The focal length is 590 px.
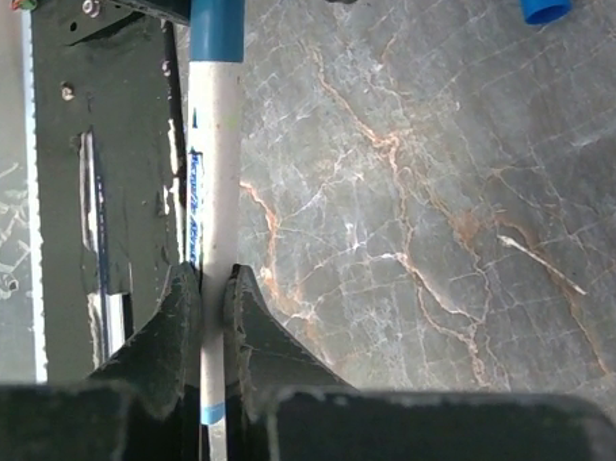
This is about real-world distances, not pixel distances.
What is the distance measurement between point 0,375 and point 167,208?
0.179 metres

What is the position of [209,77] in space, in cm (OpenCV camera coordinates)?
(-2.3, -3.5, 13.0)

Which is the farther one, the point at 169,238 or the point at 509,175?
the point at 169,238

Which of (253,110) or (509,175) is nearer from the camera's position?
(509,175)

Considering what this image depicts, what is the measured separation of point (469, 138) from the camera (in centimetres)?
23.8

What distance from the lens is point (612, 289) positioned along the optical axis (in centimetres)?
21.4

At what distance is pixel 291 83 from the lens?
27.6cm

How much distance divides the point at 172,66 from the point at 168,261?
0.353 ft

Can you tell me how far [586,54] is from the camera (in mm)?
220

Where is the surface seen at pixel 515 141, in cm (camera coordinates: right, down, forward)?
(7.6, -3.4, 23.0)

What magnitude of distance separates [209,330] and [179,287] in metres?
0.026

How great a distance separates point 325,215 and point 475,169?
66 mm

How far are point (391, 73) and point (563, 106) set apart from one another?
0.221 feet

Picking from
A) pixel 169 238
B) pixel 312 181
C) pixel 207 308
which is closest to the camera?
pixel 207 308

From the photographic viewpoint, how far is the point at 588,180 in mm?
219

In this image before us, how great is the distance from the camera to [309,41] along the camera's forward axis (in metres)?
0.273

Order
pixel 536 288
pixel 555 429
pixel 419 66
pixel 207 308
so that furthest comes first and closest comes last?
pixel 419 66
pixel 536 288
pixel 207 308
pixel 555 429

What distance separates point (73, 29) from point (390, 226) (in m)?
0.236

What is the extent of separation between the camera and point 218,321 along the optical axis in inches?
4.09

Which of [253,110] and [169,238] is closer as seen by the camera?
[253,110]

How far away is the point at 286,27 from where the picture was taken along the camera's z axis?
279mm

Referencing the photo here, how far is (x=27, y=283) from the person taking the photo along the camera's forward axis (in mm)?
359

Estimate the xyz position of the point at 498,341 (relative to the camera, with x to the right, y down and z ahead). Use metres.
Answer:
(0.069, 0.041, 0.230)
